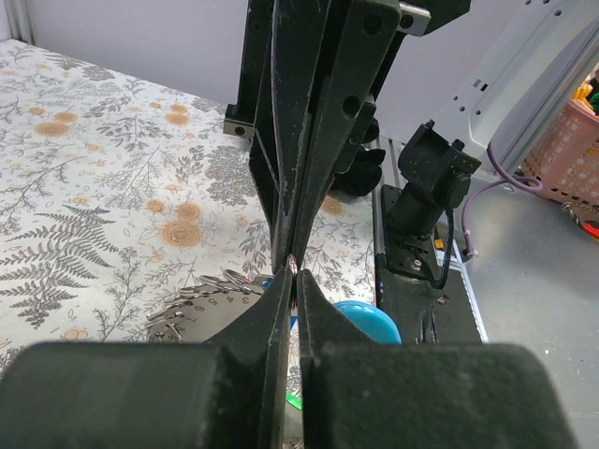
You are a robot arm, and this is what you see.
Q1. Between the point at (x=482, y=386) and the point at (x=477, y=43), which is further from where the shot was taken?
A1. point at (x=477, y=43)

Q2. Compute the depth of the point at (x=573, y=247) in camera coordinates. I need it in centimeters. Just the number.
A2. 62.3

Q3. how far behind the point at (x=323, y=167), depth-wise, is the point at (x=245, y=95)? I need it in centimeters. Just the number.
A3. 3.8

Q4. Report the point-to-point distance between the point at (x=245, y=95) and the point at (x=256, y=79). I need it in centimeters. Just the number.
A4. 1.2

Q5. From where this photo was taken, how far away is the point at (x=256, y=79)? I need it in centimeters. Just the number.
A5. 18.8

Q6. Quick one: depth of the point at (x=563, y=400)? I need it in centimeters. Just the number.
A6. 37.4

